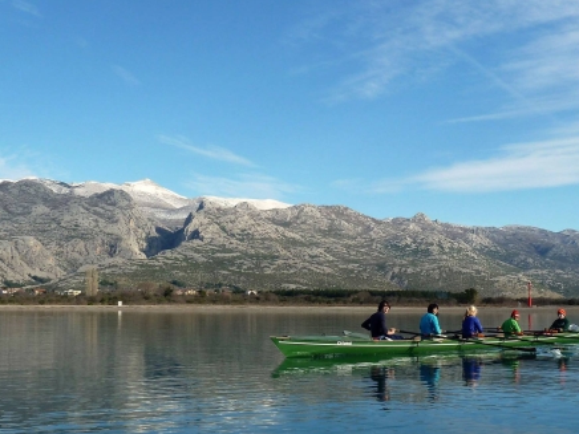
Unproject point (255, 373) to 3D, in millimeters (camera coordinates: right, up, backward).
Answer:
(-1806, -8419, -40915)

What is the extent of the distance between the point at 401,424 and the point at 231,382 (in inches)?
509

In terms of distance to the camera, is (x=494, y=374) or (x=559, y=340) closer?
(x=494, y=374)

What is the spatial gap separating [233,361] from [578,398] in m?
22.5

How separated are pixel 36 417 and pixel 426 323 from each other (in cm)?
2841

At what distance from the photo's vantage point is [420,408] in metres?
29.1

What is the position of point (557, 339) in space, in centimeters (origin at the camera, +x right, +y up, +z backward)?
(2097, -959, -5879)

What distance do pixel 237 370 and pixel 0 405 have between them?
14.7 meters

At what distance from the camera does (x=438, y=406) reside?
29471 mm

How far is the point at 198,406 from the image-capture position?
29691mm

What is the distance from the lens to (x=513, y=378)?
3896 cm

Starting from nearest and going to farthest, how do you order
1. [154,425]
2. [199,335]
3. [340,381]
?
[154,425]
[340,381]
[199,335]

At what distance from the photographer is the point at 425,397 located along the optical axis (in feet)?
105

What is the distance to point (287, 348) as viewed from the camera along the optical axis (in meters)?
46.9

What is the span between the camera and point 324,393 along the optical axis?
33.3 m

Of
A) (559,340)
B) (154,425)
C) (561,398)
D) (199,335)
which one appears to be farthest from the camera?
(199,335)

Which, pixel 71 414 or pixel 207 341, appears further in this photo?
pixel 207 341

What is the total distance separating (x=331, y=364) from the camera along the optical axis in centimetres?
4557

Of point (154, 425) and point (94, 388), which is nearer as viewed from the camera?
point (154, 425)

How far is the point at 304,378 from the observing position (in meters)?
38.4

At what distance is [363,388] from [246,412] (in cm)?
827

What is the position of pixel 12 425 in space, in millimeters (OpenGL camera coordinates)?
(-9357, -7059, -26144)

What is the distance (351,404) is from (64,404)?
1139 centimetres
